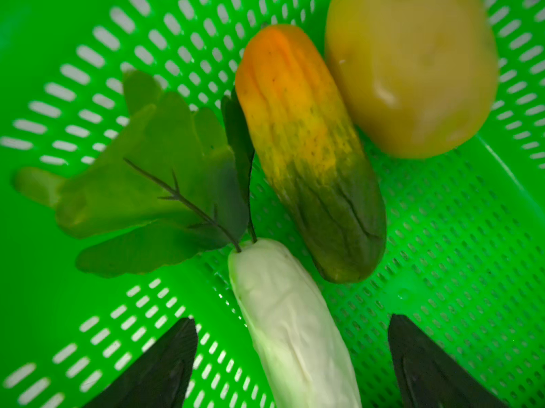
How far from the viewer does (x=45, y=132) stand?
9.9cm

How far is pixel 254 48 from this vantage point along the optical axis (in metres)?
0.106

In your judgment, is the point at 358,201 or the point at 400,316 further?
the point at 358,201

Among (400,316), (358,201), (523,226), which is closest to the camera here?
(400,316)

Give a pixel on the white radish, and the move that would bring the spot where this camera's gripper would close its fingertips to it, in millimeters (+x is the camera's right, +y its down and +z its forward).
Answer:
[292, 328], offset (3, 7, 14)

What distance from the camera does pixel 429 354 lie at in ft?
0.221

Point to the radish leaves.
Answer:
[150,177]

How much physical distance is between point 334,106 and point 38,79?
111mm

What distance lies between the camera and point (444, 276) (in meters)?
0.152

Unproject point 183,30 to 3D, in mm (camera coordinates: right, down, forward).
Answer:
(-40, -74, 105)

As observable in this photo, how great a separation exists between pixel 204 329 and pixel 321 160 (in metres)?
0.132

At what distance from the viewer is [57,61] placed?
85 millimetres

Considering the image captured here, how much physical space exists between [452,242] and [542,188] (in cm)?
6.4

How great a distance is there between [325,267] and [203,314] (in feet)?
0.305

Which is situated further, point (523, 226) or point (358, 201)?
point (523, 226)

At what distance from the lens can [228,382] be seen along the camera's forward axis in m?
0.153

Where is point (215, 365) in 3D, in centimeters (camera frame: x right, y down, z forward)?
(-3.6, 9.8, 15.4)

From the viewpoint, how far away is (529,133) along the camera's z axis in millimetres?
128

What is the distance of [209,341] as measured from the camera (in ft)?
0.522
